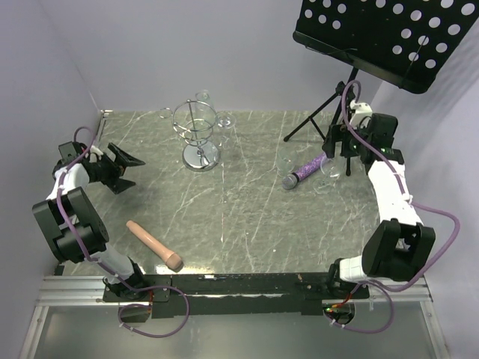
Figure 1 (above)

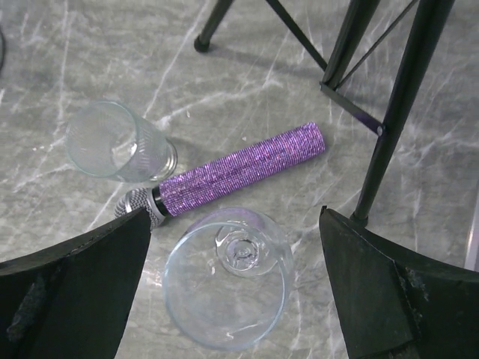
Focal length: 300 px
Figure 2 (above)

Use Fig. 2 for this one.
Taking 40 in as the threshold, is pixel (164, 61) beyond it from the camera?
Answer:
No.
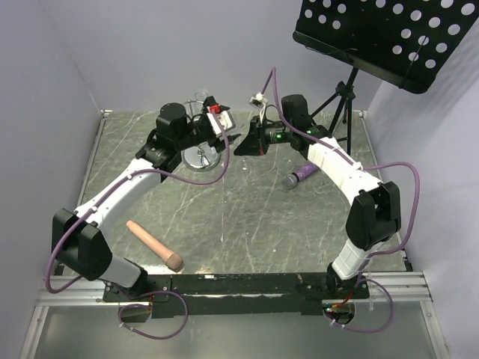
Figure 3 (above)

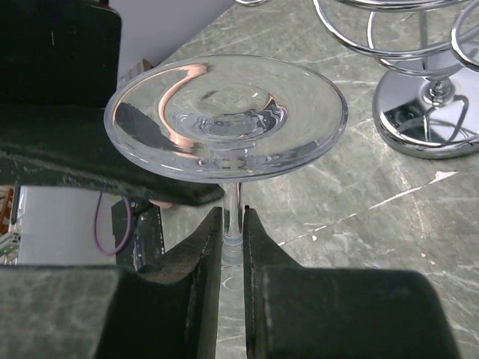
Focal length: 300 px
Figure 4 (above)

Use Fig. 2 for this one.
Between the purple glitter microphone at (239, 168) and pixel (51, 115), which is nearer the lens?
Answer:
The purple glitter microphone at (239, 168).
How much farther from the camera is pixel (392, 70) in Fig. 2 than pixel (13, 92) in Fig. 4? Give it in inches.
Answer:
9.3 in.
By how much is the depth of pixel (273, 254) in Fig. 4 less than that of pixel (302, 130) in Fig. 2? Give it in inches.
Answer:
8.9 in.
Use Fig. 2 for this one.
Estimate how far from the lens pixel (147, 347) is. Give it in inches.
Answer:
13.3 in.
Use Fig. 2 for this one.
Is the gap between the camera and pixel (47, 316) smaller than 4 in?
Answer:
Yes.
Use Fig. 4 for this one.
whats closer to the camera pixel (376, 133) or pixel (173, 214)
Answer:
Pixel (376, 133).
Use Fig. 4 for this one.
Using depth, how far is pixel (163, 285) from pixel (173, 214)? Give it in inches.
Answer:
19.5 in.
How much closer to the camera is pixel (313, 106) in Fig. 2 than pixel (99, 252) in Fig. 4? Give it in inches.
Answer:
9.6 in.
